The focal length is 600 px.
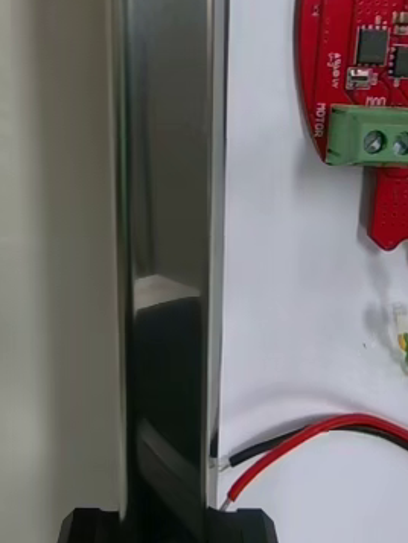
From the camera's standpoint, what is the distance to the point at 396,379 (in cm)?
15.8

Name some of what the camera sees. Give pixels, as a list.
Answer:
- board (404, 25)

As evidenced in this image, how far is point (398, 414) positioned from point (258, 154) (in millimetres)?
80

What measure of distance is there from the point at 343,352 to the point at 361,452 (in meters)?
0.03

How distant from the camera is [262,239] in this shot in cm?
13.5

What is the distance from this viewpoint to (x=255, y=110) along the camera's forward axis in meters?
0.13

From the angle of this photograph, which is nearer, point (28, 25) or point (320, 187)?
point (28, 25)

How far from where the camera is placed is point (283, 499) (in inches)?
6.23

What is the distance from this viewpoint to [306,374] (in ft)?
0.49

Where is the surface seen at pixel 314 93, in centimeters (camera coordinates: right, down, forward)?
(2.3, -3.8, 12.7)

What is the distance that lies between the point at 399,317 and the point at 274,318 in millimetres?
34

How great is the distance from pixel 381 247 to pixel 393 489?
0.07 m

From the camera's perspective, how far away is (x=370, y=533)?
0.563 ft

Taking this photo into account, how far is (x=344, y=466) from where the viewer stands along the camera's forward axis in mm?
161

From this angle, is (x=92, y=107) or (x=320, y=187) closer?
(x=92, y=107)

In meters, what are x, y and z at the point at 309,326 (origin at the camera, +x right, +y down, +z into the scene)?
(0.025, 0.013, 0.145)

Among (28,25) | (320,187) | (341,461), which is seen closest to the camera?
(28,25)

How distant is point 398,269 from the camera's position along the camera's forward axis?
0.486 ft
